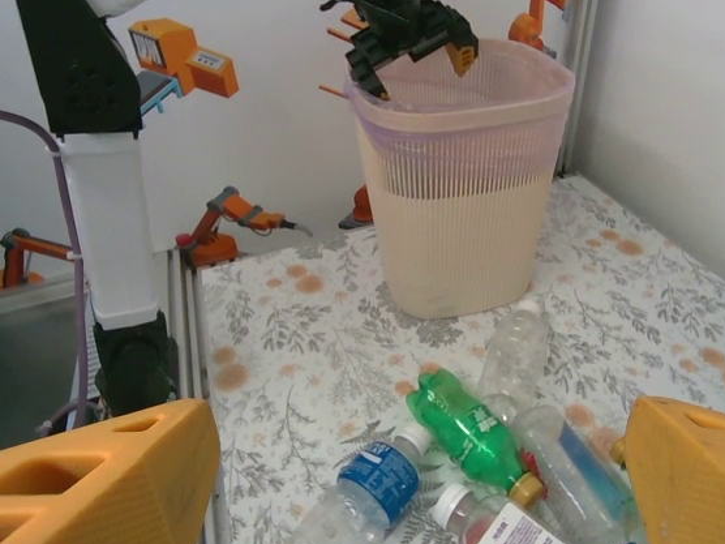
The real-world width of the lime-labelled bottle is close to 2.2 in.
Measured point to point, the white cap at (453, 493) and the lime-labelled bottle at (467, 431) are 2.3 in apart.
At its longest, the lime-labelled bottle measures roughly 6.3 in.
